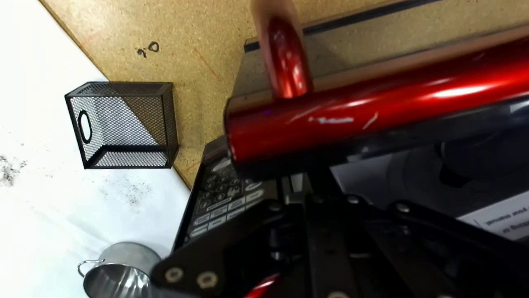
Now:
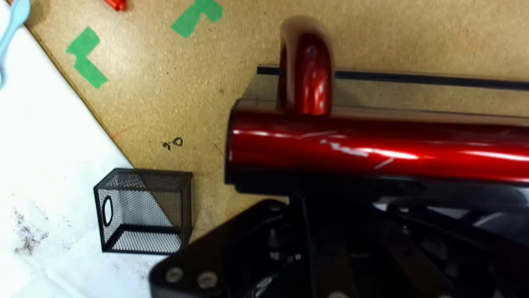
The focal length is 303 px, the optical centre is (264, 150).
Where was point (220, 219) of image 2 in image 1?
[207, 134]
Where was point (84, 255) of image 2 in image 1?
[68, 183]
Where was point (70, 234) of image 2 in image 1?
[50, 160]
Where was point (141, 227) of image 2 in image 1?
[125, 147]
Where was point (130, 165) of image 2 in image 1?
[105, 78]
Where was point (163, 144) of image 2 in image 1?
[138, 51]
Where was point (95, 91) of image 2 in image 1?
out of view
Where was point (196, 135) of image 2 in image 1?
[173, 39]
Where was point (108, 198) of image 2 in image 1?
[84, 112]
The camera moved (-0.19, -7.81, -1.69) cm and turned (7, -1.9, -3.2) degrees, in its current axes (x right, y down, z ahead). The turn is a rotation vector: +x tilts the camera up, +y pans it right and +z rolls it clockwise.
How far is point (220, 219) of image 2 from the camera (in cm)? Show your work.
In image 1: (207, 134)
Lens distortion: small
With the camera's turn undone = (207, 134) rotated by (-7, 1.9, 3.2) degrees = (217, 168)
Shift in y = 168 - 219 = -51 px
Pixels from centre = 168 - 150 = 18 px
Depth = (focal length · move down - pixels from centre · move ahead) / shift = (303 · (-7.81) - 18 · (-1.69)) / (-51) = (-2366.43 - (-30.42)) / (-51) = -2336.01 / (-51) = 45.8 cm
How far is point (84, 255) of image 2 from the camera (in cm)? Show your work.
In image 1: (68, 183)
Lens distortion: small
With the camera's turn undone = (68, 183) rotated by (-7, 1.9, 3.2) degrees = (76, 209)
Shift in y = 209 - 255 = -46 px
Pixels from centre = 209 - 150 = 59 px
Depth = (focal length · move down - pixels from centre · move ahead) / shift = (303 · (-7.81) - 59 · (-1.69)) / (-46) = (-2366.43 - (-99.71)) / (-46) = -2266.72 / (-46) = 49.3 cm
